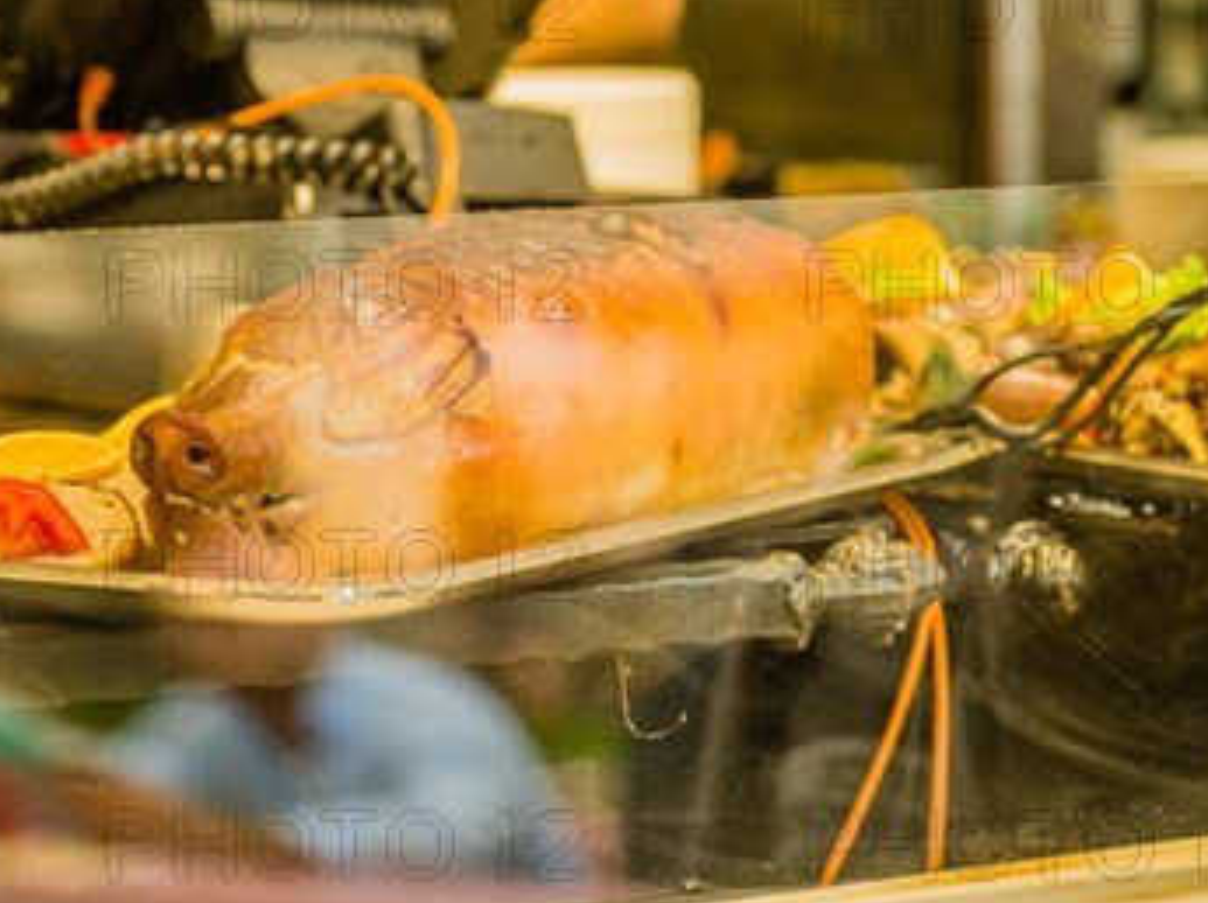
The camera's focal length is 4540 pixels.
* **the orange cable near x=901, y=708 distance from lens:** 1.86 metres
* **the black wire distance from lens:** 2.29 metres
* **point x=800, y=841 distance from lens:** 1.85 metres
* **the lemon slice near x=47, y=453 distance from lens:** 1.81 metres
